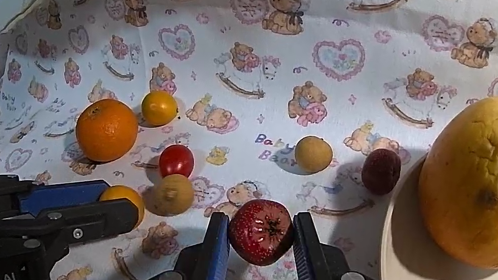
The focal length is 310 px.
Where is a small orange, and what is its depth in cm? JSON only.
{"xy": [106, 128], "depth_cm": 20.0}
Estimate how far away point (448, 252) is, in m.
0.123
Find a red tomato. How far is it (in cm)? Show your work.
Location: (176, 159)
Opposite edges: (159, 160), (194, 160)
Size in the image = 194 - 159 = 35 px
Actual size ~ 2.3 cm
Depth = focal length * actual size / size in the image = 310 * 2.3 / 35 = 20.4 cm
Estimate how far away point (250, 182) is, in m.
0.196
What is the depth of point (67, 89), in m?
0.306
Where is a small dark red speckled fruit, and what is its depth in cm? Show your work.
Location: (259, 229)
Opposite edges: (237, 252), (286, 209)
Size in the image = sqrt((286 - 237)**2 + (252 - 209)**2) = 65 px
Actual size ~ 2.5 cm
Depth = focal length * actual size / size in the image = 310 * 2.5 / 65 = 11.9 cm
